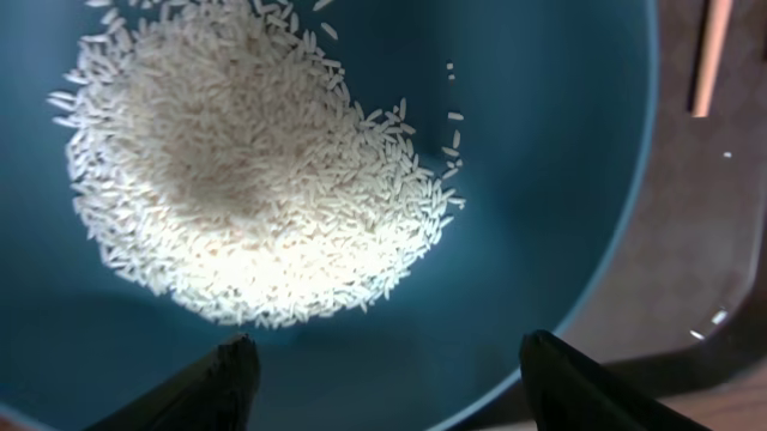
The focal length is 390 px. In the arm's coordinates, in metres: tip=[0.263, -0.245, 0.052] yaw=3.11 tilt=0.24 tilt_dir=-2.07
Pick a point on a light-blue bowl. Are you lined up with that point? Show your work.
Light-blue bowl: pixel (398, 369)
Going straight down, the gripper lands at: (368, 269)
Gap right in the image ≈ 0.009 m
Gap up in the image ≈ -0.028 m
Image right, in the arm's axes = (cos(yaw), sin(yaw)) = (cos(3.11), sin(3.11)) = (-1.000, 0.032)
Image up, in the arm's axes = (-sin(yaw), cos(yaw)) = (-0.032, -1.000)
Move = gap right * image right + gap up * image up = 0.009 * (-1.000, 0.032) + (-0.028) * (-0.032, -1.000) = (-0.008, 0.028) m
Goal = tip + move = (0.263, -0.245) + (-0.008, 0.028) = (0.255, -0.217) m
Length of the move = sqrt((-0.008)^2 + 0.028^2) = 0.029 m
Lined up (within 0.02 m)? 0.029 >= 0.02, so no
